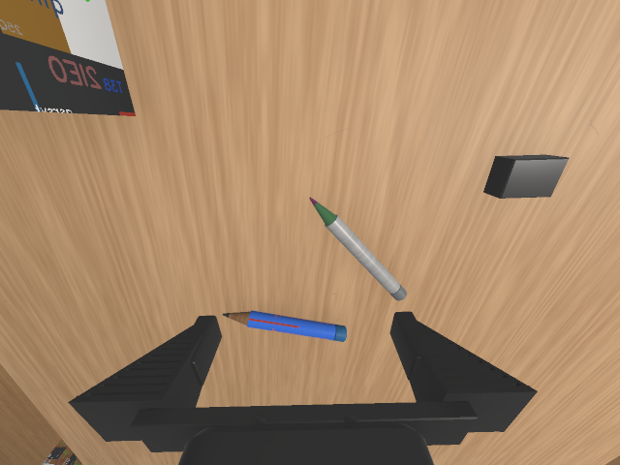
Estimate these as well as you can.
### Which way and how far, on each of its three axes, should the hand travel to reach the block near (524,175)?
(1) 14 cm left / 8 cm down / 4 cm forward
(2) 14 cm left / 8 cm up / 4 cm forward
(3) 14 cm right / 8 cm down / 4 cm forward
(4) 14 cm right / 8 cm up / 4 cm forward
4

### Which way and how far, on each of its three axes, should the hand travel to reach the marker near (359,251)?
(1) 4 cm right / 2 cm up / 4 cm forward
(2) 4 cm left / 2 cm up / 4 cm forward
(3) 4 cm left / 2 cm down / 4 cm forward
(4) 4 cm right / 2 cm down / 4 cm forward
1

### Which way and how far, on each of its three axes, should the hand travel to reach the marker near (290,325)?
(1) 1 cm left / 5 cm down / 4 cm forward
(2) 1 cm left / 5 cm up / 4 cm forward
1

### Which way and how far, on each of its three axes, should the hand travel to reach point (509,123)?
(1) 13 cm left / 11 cm up / 6 cm forward
(2) 13 cm left / 11 cm down / 6 cm forward
(3) 13 cm right / 11 cm up / 6 cm forward
(4) 13 cm right / 11 cm down / 6 cm forward
3

